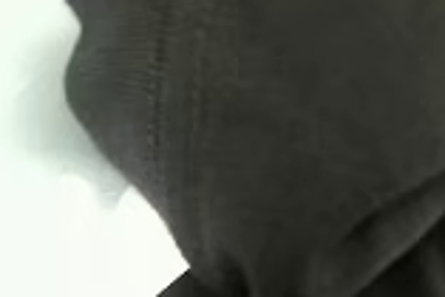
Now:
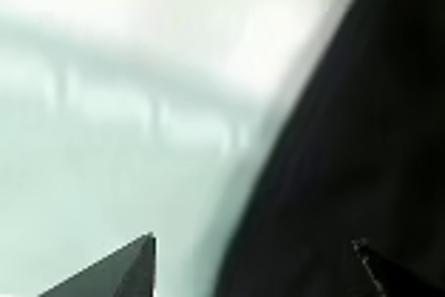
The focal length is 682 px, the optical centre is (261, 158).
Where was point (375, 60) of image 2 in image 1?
out of view
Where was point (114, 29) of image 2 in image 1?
out of view
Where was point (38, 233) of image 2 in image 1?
out of view
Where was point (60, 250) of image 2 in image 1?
out of view
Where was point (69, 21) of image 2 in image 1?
out of view
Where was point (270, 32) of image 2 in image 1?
out of view
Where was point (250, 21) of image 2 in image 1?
out of view
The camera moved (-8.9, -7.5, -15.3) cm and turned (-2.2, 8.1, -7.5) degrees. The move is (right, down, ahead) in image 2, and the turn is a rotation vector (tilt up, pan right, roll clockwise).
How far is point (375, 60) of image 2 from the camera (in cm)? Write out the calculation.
Match in image 1: out of view, so can't triangulate
Estimated depth ≈ 28.4 cm
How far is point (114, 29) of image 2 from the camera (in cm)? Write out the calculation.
Match in image 1: out of view, so can't triangulate
Estimated depth ≈ 21.5 cm
